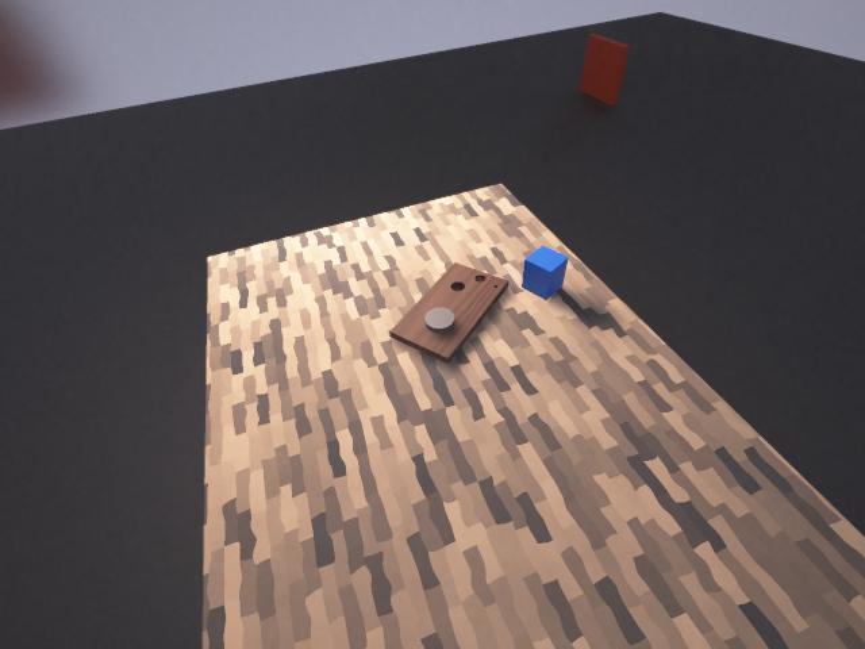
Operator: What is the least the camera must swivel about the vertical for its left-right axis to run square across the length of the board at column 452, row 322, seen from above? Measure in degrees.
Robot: 37 degrees
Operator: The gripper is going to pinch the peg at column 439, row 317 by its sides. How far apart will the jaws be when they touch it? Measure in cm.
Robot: 4.0cm
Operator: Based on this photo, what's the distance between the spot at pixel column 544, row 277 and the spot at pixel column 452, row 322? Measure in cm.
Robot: 14.4cm
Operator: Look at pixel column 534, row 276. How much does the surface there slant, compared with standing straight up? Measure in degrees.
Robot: 0 degrees
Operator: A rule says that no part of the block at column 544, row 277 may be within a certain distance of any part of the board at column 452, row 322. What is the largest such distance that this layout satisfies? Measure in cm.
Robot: 1.9cm
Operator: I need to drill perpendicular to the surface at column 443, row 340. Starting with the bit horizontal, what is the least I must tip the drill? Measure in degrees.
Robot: 89 degrees
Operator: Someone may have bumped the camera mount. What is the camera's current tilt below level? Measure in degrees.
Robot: 46 degrees
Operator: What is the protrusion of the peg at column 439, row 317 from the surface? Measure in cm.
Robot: 0.9cm
